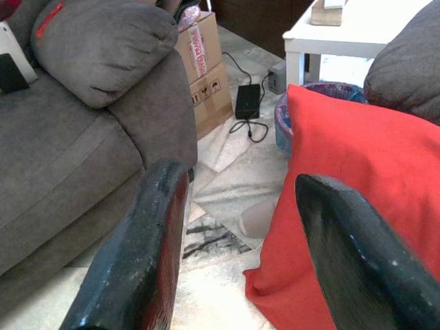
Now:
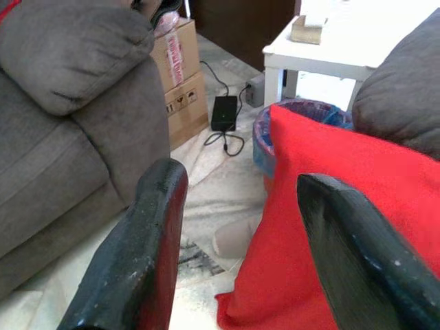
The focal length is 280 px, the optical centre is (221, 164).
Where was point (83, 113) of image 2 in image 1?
[118, 105]
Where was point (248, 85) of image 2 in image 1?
[270, 72]
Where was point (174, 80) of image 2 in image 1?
[198, 72]
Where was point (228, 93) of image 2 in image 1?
[251, 82]
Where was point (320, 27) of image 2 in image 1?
[340, 8]
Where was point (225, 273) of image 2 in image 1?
[252, 251]
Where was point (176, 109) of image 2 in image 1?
[201, 100]
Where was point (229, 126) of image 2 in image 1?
[252, 114]
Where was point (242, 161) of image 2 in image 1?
[266, 147]
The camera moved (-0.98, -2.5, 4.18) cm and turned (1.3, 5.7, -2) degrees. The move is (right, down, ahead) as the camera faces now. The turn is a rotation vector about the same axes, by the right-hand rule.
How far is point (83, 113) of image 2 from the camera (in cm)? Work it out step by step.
Match in image 1: (118, 105)
Lens distortion: small
Without the rotation = (118, 105) rotated by (-1.3, -5.7, 2) degrees = (88, 105)
Disparity in y = 105 − 113 = -8 px, too small to triangulate
Depth ≈ 57.1 cm
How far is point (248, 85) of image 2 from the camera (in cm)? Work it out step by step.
Match in image 1: (270, 72)
Lens distortion: small
Without the rotation = (270, 72) rotated by (-1.3, -5.7, 2) degrees = (244, 81)
Disparity in x = 244 − 248 = -4 px, too small to triangulate
Depth ≈ 114.9 cm
